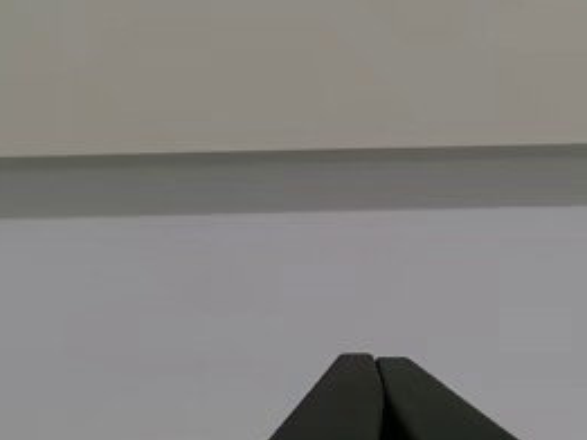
From where the picture was taken, the spot at (502, 115) is about 42.8 cm away.
From where the picture was taken, the spot at (367, 63) is about 41.3 cm away.
From where the picture was taken, the spot at (232, 167) is about 47.5 cm away.
From where the picture was taken, the spot at (210, 77) is about 41.3 cm away.
From where the picture was taken, the spot at (219, 124) is about 42.4 cm away.
From where the picture was taken, the spot at (208, 353) is about 51.9 cm away.
Looking through the camera, the spot at (525, 245) is about 50.2 cm away.
